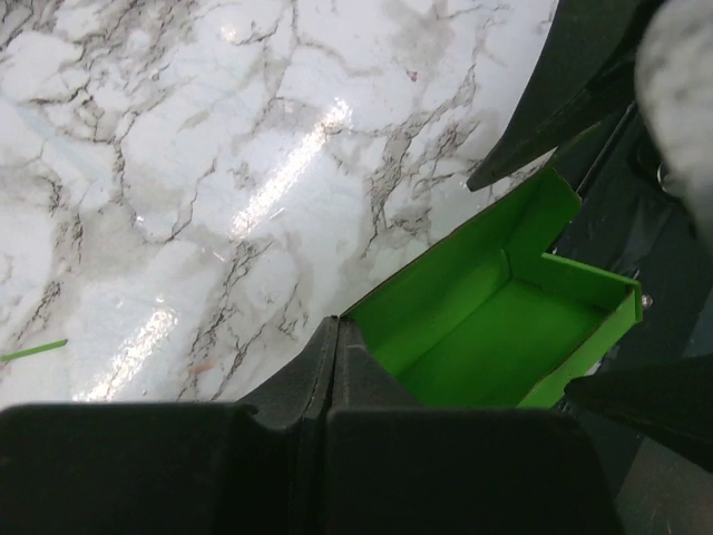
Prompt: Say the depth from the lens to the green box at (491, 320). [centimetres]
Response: 24.2

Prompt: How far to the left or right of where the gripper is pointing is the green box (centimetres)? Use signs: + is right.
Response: 8.0

